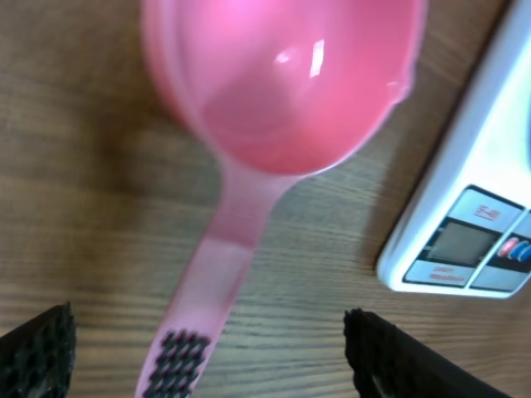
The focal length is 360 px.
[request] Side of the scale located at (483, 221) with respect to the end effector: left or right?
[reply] That's right.
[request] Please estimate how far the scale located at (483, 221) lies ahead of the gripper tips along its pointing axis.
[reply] It's 3.4 inches.
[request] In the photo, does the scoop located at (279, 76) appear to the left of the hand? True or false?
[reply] false
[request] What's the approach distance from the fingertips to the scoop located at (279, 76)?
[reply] The scoop located at (279, 76): 2.0 inches.
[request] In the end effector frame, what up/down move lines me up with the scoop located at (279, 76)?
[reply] Target offset 2.2 inches up.
